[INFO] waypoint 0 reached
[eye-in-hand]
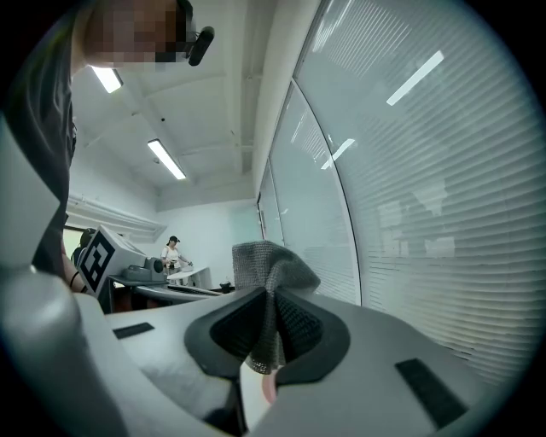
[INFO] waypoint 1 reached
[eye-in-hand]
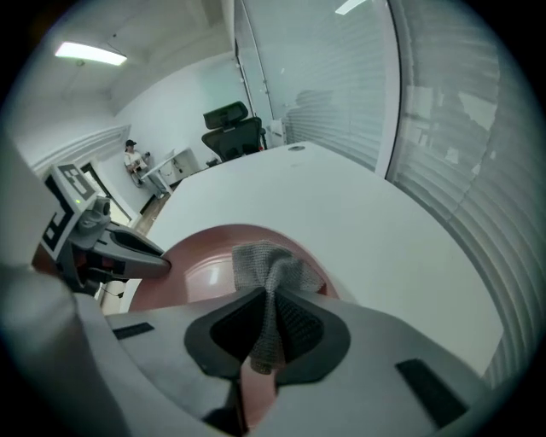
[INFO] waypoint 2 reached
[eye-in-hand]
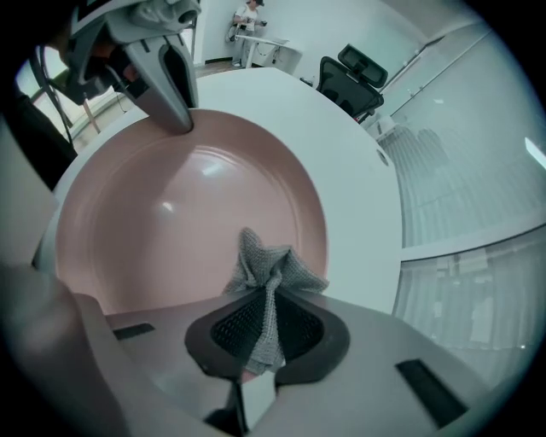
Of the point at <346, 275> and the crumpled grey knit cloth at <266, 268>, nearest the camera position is the crumpled grey knit cloth at <266, 268>.
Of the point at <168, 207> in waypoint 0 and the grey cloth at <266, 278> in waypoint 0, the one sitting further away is the point at <168, 207> in waypoint 0.
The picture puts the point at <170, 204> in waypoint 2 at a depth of 10 centimetres.
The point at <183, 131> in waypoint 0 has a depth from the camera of 182 centimetres.
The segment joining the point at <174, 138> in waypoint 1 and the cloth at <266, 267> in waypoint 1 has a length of 331 centimetres.
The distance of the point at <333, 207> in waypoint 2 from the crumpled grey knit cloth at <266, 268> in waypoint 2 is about 12 centimetres.
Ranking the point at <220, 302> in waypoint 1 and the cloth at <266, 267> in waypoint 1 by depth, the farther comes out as the cloth at <266, 267> in waypoint 1.
